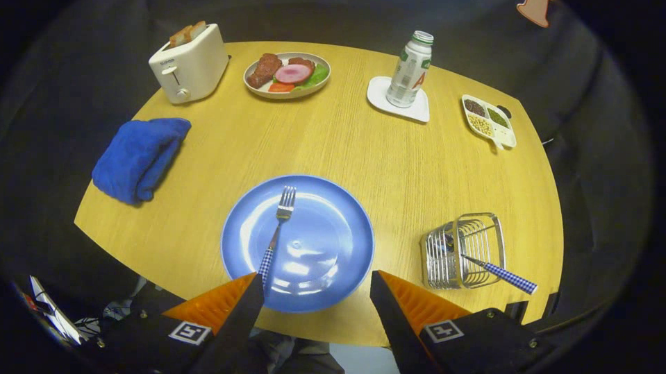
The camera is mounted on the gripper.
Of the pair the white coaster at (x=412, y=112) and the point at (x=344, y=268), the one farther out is the white coaster at (x=412, y=112).
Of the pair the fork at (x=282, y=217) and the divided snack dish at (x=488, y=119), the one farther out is the divided snack dish.
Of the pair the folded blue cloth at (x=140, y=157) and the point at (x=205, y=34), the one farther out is the point at (x=205, y=34).
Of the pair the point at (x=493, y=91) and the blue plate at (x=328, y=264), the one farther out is the point at (x=493, y=91).
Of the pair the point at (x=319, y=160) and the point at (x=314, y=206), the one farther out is the point at (x=319, y=160).
